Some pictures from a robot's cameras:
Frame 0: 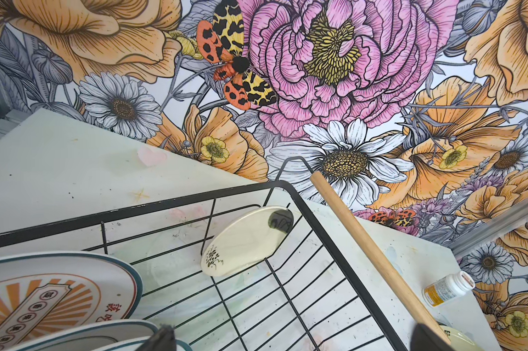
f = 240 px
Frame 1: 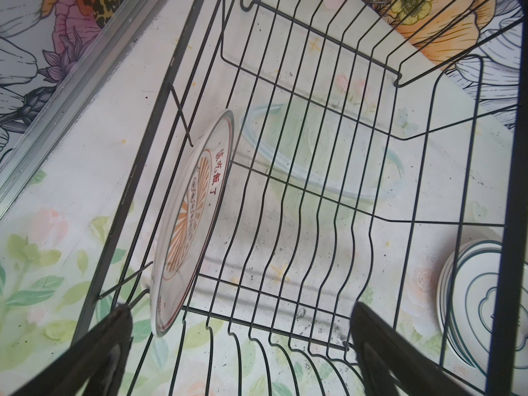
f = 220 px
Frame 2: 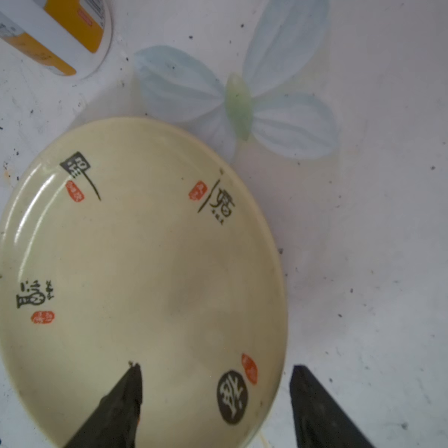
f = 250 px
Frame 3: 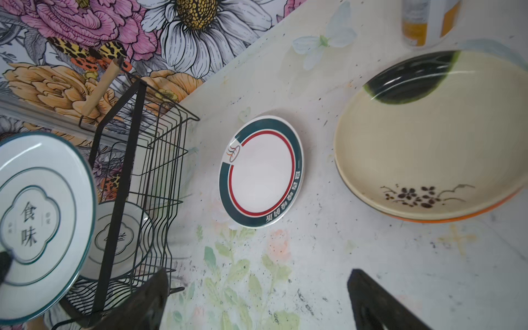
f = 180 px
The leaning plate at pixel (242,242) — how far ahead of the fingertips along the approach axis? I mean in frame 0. 24.1cm or so.
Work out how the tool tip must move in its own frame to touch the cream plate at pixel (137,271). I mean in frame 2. Go 3.9cm left, 1.5cm up and 4.6cm forward.
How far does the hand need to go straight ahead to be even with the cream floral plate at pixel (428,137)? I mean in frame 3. Looks like 11.7cm.
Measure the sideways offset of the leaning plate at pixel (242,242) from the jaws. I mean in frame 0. Best guess: 7.6cm left.
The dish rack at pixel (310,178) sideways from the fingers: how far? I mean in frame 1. Maybe 10.1cm right.
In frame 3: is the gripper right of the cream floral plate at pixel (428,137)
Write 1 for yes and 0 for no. 0
